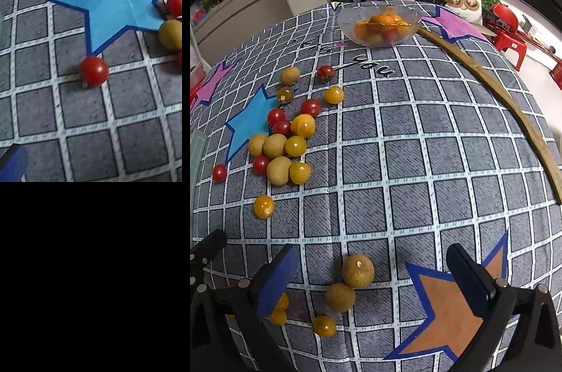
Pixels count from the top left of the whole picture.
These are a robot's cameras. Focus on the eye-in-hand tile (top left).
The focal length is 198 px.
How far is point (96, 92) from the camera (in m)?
0.155
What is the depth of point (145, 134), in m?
0.146
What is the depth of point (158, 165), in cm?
13.8
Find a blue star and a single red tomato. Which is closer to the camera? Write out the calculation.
Blue star: at (116, 5), depth: about 18.0 cm
Single red tomato: at (94, 70), depth: about 14.2 cm
Depths: 14.2 < 18.0
Answer: single red tomato
